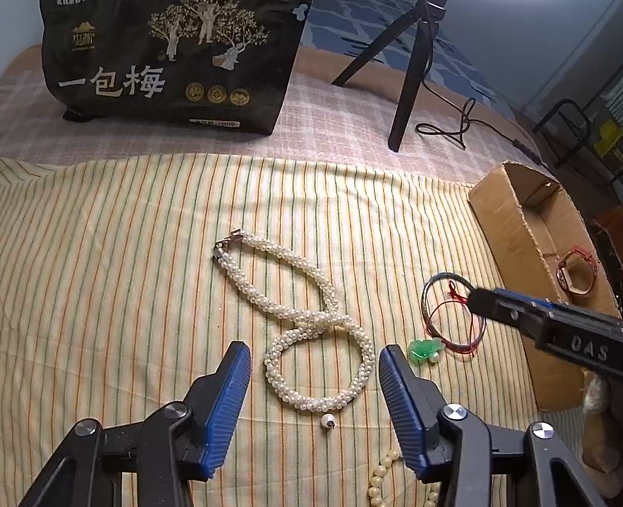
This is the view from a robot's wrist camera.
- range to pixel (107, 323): 164 mm
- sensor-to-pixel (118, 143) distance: 232 mm
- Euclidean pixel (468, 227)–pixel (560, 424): 250 mm
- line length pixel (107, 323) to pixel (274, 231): 136 mm
